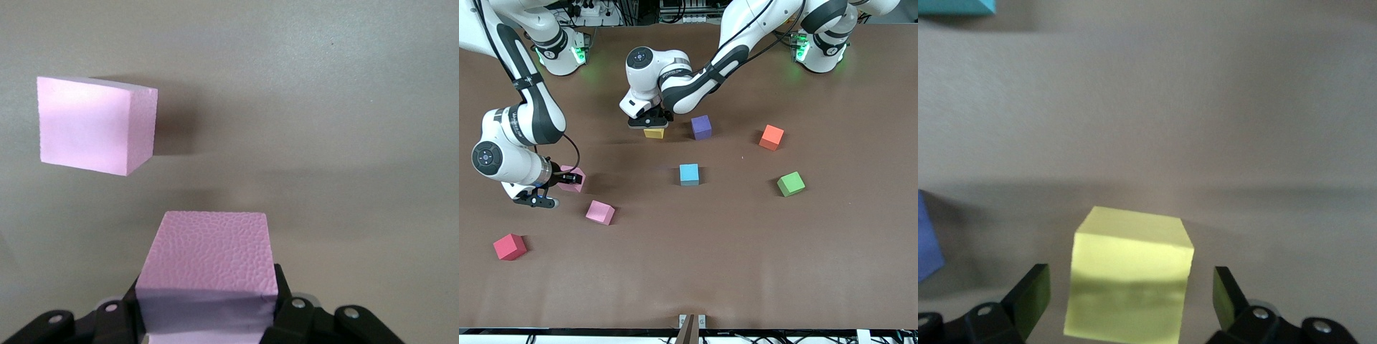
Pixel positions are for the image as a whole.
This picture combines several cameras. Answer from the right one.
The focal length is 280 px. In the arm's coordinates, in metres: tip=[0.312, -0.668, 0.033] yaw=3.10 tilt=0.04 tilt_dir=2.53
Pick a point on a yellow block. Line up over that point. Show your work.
Yellow block: pixel (1129, 276)
Spot straight below the gripper: (1132, 279)
Offset right in the picture ≈ -0.001 m
Offset up in the picture ≈ 0.010 m
Picture right, in the arm's axes = (cos(yaw), sin(yaw)) = (cos(3.10), sin(3.10)) = (-0.999, 0.042)
Picture up, in the arm's axes = (-sin(yaw), cos(yaw)) = (-0.042, -0.999)
Move = offset right × picture right + offset up × picture up = -0.001 × (-0.999, 0.042) + 0.010 × (-0.042, -0.999) = (0.001, -0.010) m
New position = tip + move = (0.312, -0.668) + (0.001, -0.010) = (0.313, -0.678) m
Distance to move = √(0.001² + (-0.010)²) = 0.010 m
Lined up to begin with (within 0.02 m)? 0.010 < 0.02, so yes
